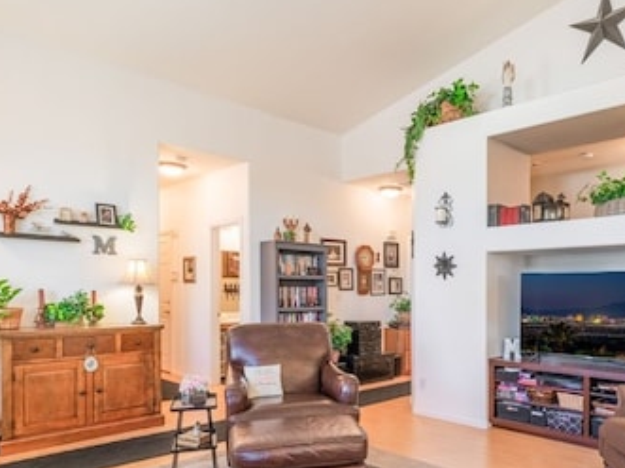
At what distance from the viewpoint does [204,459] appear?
3.68 m

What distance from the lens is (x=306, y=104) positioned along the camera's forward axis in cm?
609

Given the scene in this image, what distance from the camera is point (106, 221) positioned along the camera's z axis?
5151 mm

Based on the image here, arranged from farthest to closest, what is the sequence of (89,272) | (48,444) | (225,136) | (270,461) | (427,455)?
(225,136), (89,272), (48,444), (427,455), (270,461)

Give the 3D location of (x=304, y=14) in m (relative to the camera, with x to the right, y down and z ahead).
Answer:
(0.01, -1.80, 4.53)

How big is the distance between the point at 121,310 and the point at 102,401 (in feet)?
3.06

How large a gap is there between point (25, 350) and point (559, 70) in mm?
4961

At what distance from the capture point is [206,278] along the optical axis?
6791 millimetres

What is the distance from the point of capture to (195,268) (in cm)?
707

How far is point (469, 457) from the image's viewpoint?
132 inches

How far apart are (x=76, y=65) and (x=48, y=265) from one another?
5.90 ft

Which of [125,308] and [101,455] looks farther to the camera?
[125,308]

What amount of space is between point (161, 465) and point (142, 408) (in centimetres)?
112

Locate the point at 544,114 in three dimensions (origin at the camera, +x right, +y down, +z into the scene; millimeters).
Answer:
(1890, -963, 3878)

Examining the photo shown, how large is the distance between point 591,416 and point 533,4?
11.7 ft

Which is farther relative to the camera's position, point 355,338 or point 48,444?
point 355,338

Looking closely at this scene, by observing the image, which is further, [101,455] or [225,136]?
[225,136]

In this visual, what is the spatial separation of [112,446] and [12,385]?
2.75 feet

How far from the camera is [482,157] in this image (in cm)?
437

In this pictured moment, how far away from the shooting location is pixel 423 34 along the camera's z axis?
4802 mm

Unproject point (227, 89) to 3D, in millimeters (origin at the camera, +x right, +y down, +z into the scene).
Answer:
(-805, -1472, 5794)

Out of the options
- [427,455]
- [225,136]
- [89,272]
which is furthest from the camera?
[225,136]

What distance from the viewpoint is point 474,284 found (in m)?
4.32
